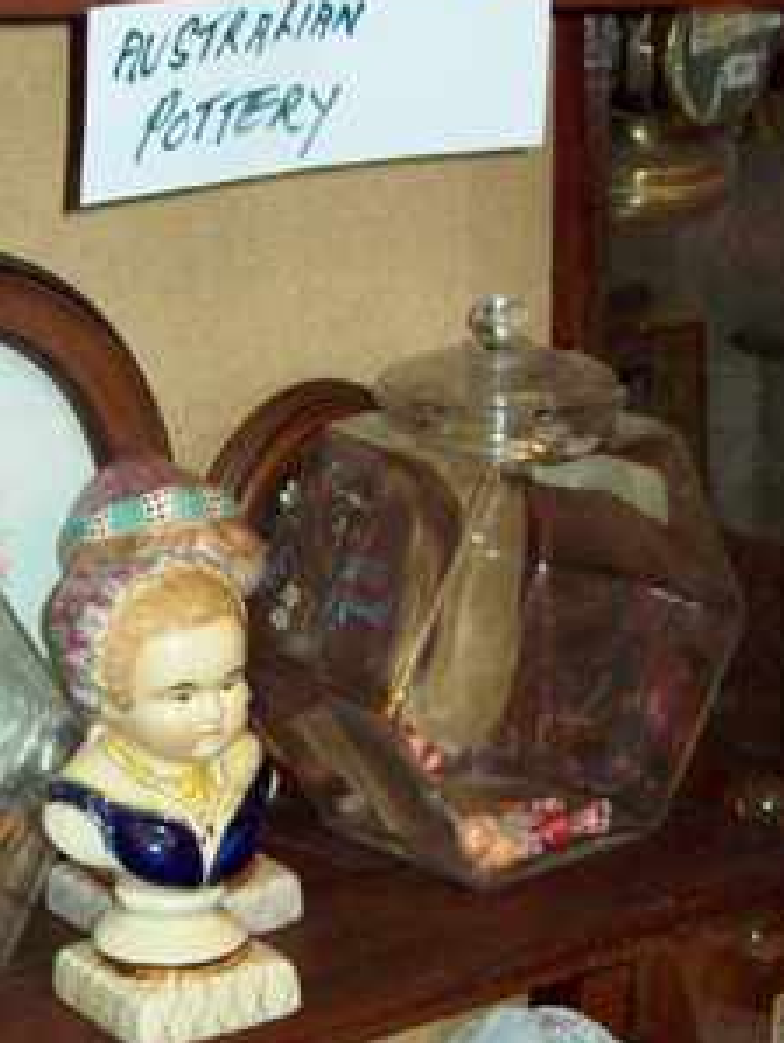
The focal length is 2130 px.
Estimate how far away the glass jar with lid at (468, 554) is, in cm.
122.1
